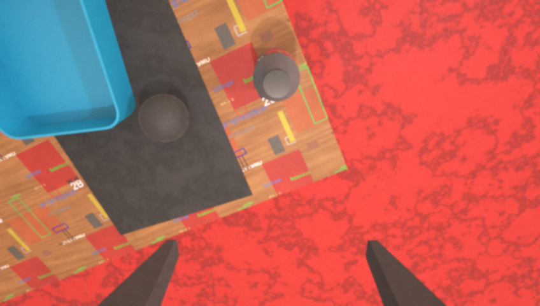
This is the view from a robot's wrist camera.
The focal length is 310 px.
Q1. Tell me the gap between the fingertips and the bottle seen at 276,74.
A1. 25.1 cm

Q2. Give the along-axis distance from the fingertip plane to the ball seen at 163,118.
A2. 29.8 cm

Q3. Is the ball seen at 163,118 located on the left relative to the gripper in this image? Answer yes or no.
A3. yes

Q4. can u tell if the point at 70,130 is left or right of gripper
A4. left

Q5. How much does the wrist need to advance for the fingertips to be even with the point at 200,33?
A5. 36.4 cm

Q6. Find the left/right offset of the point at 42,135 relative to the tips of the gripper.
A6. 31.3 cm left

